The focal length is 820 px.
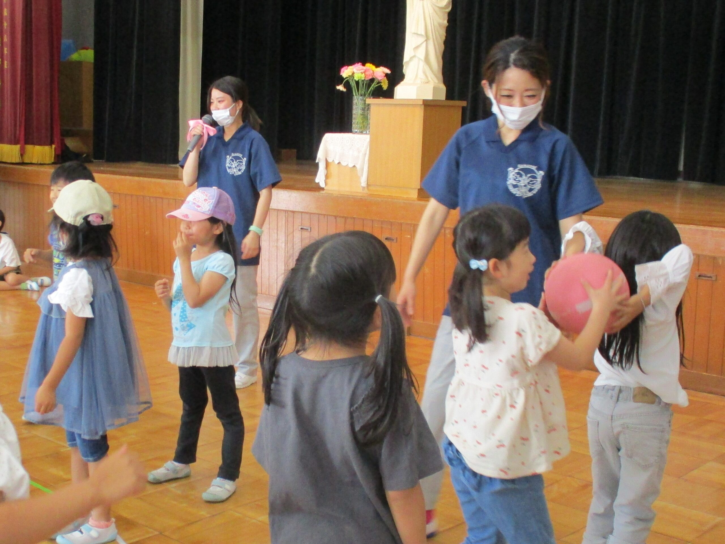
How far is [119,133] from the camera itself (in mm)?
8766

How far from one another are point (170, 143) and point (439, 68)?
4.48 metres

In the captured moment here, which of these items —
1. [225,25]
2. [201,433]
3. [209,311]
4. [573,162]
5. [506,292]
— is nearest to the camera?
[506,292]

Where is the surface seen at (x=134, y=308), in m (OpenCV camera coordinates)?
(-1.46, 0.24, 5.26)

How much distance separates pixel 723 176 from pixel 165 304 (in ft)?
22.2

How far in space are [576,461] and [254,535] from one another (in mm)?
1190

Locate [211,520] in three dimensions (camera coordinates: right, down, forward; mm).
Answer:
(-433, 712, 2354)

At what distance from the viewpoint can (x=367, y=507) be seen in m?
1.24

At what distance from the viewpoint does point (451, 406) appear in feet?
5.40

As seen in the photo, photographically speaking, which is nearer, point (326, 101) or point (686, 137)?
point (686, 137)

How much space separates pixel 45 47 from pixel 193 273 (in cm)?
626

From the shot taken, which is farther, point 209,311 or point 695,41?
point 695,41

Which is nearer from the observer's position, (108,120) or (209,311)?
(209,311)

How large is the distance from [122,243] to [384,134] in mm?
2425

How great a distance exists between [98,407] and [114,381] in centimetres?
9

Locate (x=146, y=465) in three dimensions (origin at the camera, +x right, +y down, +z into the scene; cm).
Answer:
(-72, 65, 276)

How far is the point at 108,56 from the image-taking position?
8680 mm

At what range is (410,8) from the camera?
517cm

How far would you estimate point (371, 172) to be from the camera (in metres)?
4.93

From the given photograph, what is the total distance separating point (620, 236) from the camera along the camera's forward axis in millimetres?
1757

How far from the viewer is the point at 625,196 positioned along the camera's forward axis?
5.94 metres

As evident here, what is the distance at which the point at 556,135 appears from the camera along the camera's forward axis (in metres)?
2.05

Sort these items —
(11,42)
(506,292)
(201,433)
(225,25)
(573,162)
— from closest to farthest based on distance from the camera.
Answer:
(506,292) < (573,162) < (201,433) < (11,42) < (225,25)
